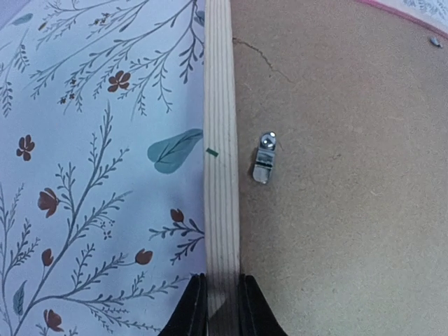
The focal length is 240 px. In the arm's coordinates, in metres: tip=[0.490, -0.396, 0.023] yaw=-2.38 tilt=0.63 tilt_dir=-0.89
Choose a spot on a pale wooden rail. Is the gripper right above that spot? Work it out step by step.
Pale wooden rail: pixel (222, 140)
Where the gripper would land: (221, 278)
Error right in the picture ≈ -0.001 m
Error up in the picture ≈ 0.063 m
Picture right, in the arm's axes = (cos(yaw), sin(yaw)) = (cos(-2.38), sin(-2.38)) = (-0.724, -0.690)
Picture up, in the arm's axes = (-sin(yaw), cos(yaw)) = (0.690, -0.724)
Move = error right × picture right + error up × picture up = -0.001 × (-0.724, -0.690) + 0.063 × (0.690, -0.724) = (0.044, -0.045) m
New position = tip + move = (0.490, -0.396) + (0.044, -0.045) = (0.534, -0.441) m
Length of the move = √(0.044² + (-0.045)²) = 0.063 m
Lined up (within 0.02 m)? 0.063 ≥ 0.02, so no
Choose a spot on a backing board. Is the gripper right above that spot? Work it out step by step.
Backing board: pixel (336, 210)
Where the gripper would land: (221, 278)
Error right in the picture ≈ 0.058 m
Error up in the picture ≈ 0.030 m
Picture right, in the arm's axes = (cos(yaw), sin(yaw)) = (cos(-2.38), sin(-2.38)) = (-0.724, -0.690)
Picture up, in the arm's axes = (-sin(yaw), cos(yaw)) = (0.690, -0.724)
Move = error right × picture right + error up × picture up = 0.058 × (-0.724, -0.690) + 0.030 × (0.690, -0.724) = (-0.021, -0.062) m
New position = tip + move = (0.490, -0.396) + (-0.021, -0.062) = (0.469, -0.458) m
Length of the move = √((-0.021)² + (-0.062)²) = 0.065 m
Lined up (within 0.02 m)? 0.065 ≥ 0.02, so no
